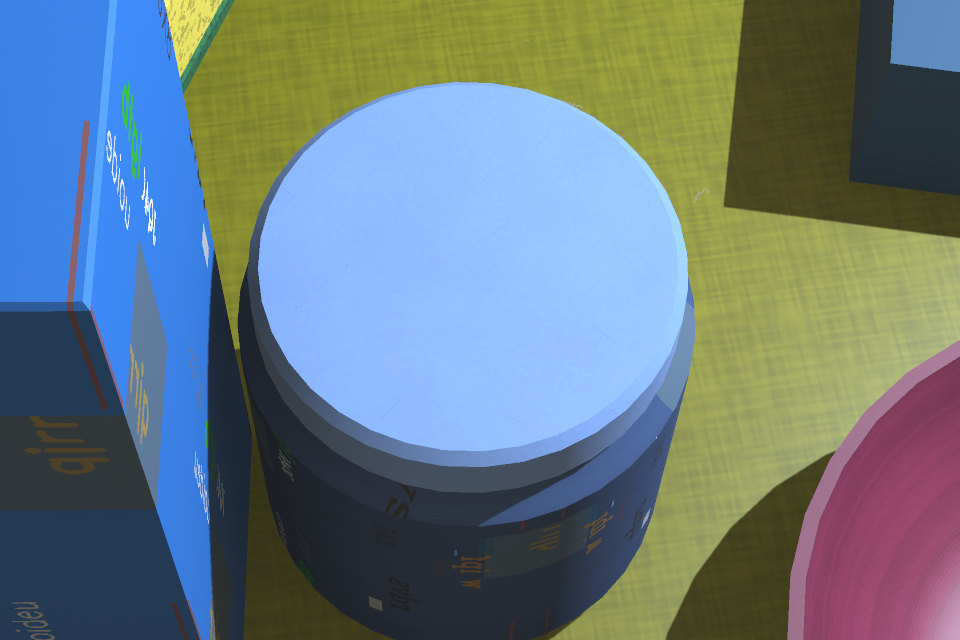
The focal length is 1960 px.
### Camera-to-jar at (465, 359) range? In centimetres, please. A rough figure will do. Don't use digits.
Thirty-three centimetres.

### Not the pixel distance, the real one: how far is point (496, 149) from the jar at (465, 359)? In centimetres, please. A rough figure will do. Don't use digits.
Four centimetres.

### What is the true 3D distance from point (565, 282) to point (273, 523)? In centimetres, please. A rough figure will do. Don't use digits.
Eleven centimetres.

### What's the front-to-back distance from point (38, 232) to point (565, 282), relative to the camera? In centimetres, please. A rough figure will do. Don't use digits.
Eleven centimetres.

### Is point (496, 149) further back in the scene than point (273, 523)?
No.

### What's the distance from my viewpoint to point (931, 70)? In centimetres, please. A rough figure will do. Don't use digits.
Forty-two centimetres.

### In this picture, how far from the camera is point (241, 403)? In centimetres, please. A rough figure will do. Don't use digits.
Forty centimetres.

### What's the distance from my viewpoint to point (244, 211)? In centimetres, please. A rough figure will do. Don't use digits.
Forty-five centimetres.

